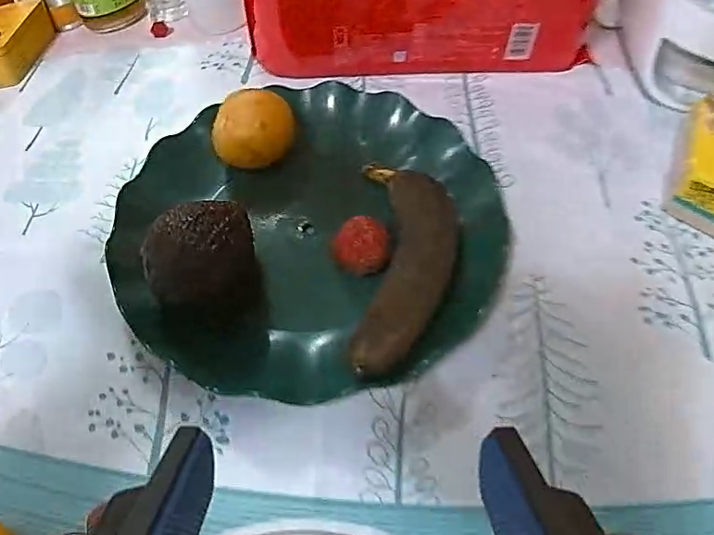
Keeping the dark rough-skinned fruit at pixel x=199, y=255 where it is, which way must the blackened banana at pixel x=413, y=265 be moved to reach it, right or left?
left
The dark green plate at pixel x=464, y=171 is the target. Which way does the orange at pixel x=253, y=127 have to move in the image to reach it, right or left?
right
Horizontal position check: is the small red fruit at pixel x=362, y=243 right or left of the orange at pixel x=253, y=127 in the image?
right
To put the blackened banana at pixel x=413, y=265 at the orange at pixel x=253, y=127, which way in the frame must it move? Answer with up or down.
up
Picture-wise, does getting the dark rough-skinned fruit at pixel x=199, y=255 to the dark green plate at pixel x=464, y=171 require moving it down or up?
up
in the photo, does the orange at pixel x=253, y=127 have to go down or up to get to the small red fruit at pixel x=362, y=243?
down
